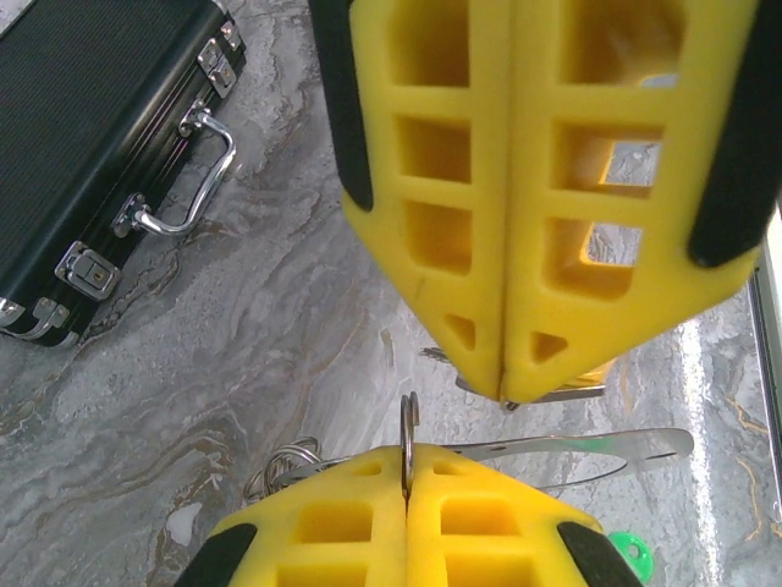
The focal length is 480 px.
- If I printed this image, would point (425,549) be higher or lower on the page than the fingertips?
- lower
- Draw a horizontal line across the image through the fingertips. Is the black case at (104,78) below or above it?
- above
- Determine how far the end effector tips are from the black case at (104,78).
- 394 millimeters
